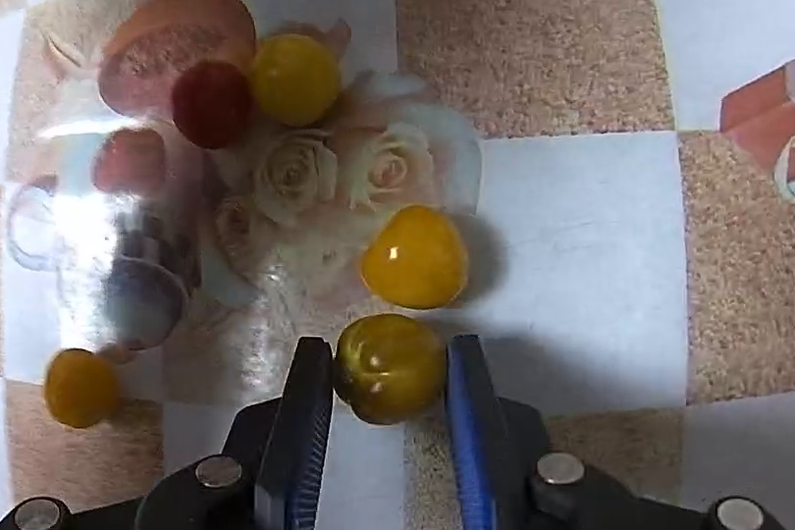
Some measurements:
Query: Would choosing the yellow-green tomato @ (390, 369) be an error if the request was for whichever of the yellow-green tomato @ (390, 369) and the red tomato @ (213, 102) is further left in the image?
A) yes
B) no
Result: A
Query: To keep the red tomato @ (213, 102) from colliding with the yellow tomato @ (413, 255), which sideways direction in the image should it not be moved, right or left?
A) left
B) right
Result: B
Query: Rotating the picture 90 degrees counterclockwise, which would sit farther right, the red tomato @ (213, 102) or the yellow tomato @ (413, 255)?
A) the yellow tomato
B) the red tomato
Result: A
